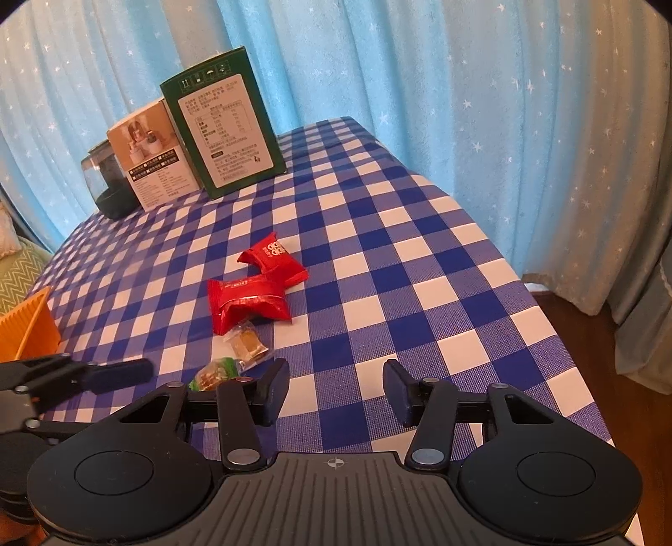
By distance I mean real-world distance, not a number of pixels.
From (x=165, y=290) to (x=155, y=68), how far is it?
27.67 inches

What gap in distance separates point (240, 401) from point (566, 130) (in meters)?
0.945

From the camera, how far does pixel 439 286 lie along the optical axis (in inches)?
9.17

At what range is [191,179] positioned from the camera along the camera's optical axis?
19.37 inches

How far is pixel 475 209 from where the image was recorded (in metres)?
0.778

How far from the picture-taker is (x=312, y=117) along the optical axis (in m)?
0.638

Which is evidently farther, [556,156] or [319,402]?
[556,156]

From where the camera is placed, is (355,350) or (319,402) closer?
(319,402)

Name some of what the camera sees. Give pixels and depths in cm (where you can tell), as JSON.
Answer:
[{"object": "green box", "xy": [225, 126], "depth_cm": 37.5}, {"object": "dark jar", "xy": [107, 185], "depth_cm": 51.2}, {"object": "clear-wrapped brown candy", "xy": [248, 342]}, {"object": "green-wrapped candy", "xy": [212, 373], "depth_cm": 20.7}, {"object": "orange basket", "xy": [32, 326]}, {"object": "beige box", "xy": [153, 162], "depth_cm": 45.4}]

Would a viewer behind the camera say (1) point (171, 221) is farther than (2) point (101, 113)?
No

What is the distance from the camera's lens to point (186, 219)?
419 mm

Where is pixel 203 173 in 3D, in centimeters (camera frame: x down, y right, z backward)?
(-17.4, -19.6, -41.4)

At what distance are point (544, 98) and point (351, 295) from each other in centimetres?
73.6

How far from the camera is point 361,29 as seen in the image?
0.511m

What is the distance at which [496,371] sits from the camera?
17.3cm

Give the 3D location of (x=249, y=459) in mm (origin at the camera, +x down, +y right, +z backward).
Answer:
(34, -17, -56)

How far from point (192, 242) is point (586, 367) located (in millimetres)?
1205

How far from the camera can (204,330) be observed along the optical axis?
10.21 inches
